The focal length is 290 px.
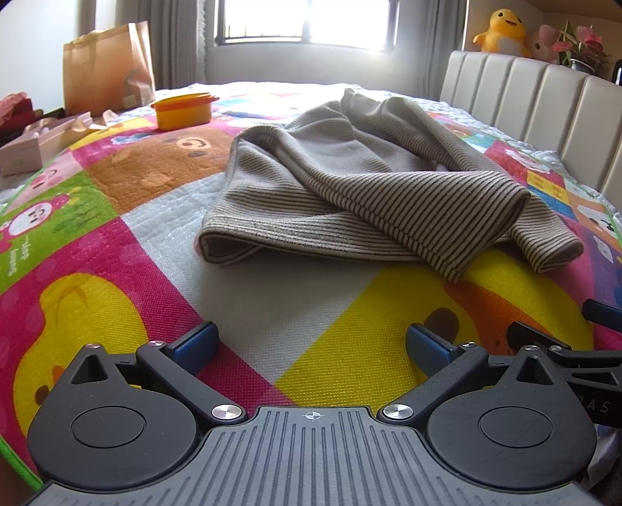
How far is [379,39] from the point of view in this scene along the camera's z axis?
5.746 ft

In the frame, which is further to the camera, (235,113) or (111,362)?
(235,113)

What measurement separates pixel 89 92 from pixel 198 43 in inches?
52.95

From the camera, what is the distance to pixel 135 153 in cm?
30.6

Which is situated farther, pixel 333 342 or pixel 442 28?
pixel 442 28

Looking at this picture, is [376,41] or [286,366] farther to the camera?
[376,41]

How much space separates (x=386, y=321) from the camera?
6.07 inches

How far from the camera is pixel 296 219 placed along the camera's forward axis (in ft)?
0.624

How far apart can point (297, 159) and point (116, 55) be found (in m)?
0.923

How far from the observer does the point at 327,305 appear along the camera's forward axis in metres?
0.161

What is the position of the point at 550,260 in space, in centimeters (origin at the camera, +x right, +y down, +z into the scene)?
(19.2, 0.3, 17.4)

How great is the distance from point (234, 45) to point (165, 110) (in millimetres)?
1846

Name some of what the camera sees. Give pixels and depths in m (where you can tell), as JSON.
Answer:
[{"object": "bed", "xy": [517, 129], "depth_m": 0.732}, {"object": "brown paper bag", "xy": [104, 66], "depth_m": 0.616}, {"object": "orange lidded tub", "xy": [183, 111], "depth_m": 0.447}, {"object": "pale pink box", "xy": [35, 147]}, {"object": "grey-brown striped knit garment", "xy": [349, 186], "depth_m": 0.200}, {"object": "bright cartoon play mat", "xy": [311, 311], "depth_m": 0.157}]

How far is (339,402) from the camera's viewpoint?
0.384 ft

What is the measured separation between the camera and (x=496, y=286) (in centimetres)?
17.7

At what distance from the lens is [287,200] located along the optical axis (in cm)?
22.1

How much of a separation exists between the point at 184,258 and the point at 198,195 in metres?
0.084

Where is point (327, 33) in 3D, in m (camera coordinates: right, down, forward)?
(0.126, -1.725, 1.745)
